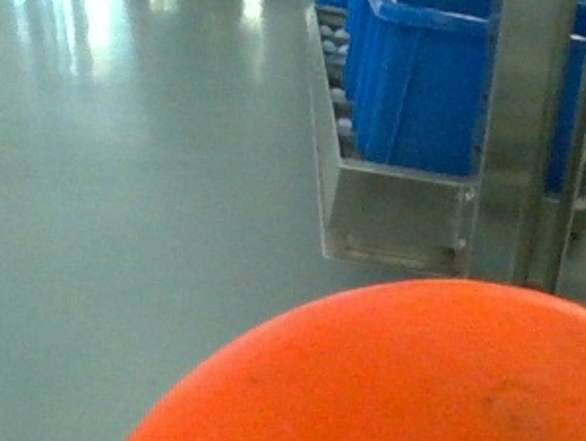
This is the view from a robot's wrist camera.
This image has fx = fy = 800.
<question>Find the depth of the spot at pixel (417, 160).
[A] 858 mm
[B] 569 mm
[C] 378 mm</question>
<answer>A</answer>
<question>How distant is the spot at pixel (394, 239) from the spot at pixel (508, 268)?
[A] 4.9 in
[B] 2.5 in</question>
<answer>A</answer>
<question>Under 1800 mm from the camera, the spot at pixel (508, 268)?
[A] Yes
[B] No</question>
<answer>A</answer>
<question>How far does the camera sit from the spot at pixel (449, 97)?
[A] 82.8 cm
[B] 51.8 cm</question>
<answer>A</answer>
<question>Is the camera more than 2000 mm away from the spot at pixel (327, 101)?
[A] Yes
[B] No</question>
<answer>B</answer>
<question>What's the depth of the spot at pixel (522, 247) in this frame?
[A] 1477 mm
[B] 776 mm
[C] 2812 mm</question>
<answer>B</answer>
